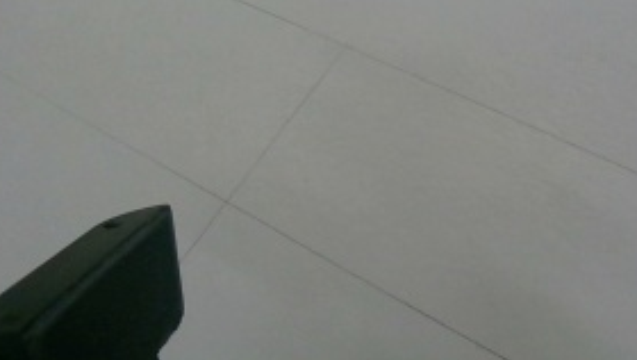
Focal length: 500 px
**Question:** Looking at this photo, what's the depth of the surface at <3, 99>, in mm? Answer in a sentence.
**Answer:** The surface at <3, 99> lies at roughly 249 mm from the camera.

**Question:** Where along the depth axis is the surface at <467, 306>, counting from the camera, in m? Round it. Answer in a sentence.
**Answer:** The surface at <467, 306> lies at roughly 0.18 m from the camera.

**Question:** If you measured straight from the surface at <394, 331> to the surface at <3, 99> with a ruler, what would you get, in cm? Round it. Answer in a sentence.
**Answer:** As the crow flies, the surface at <394, 331> to the surface at <3, 99> is 21 cm.

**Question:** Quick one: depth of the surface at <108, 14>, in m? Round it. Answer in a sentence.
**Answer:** The distance from the camera to the surface at <108, 14> is 0.27 m.

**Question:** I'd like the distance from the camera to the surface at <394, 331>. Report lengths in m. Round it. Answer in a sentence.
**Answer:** In this image, the depth of the surface at <394, 331> is roughly 0.18 m.

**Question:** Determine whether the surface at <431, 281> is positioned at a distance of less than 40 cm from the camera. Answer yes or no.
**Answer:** Yes

